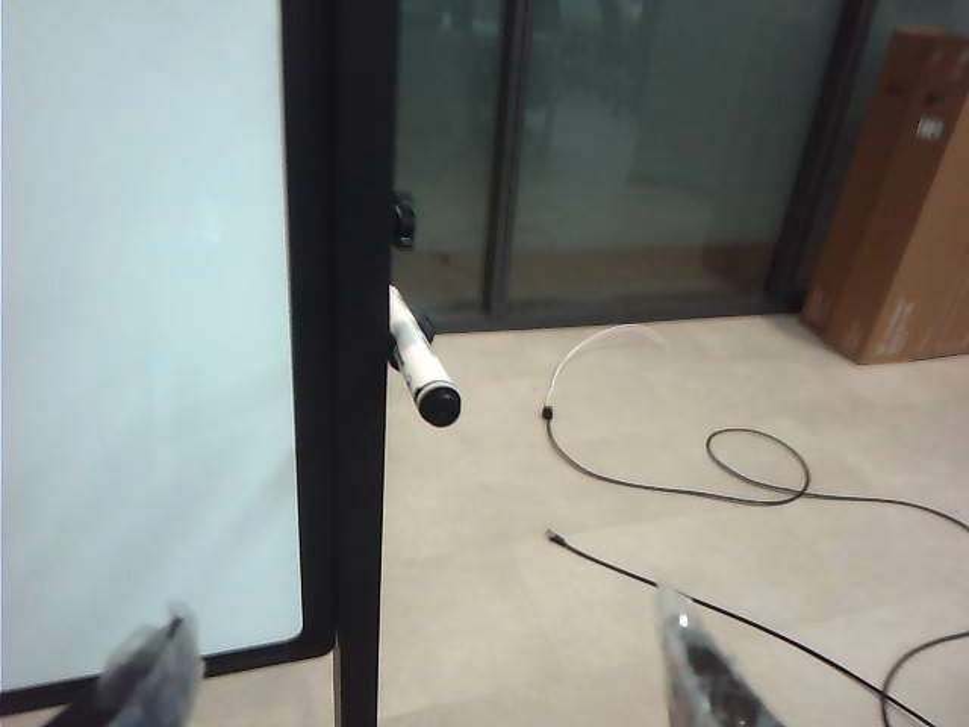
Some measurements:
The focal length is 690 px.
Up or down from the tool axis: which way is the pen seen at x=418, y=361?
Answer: down
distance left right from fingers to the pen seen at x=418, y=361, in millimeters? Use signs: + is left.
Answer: 22
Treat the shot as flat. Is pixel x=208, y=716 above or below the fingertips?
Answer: below
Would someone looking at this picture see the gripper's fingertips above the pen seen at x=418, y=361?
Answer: no
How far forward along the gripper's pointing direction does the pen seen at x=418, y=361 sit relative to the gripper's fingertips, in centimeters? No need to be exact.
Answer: 15
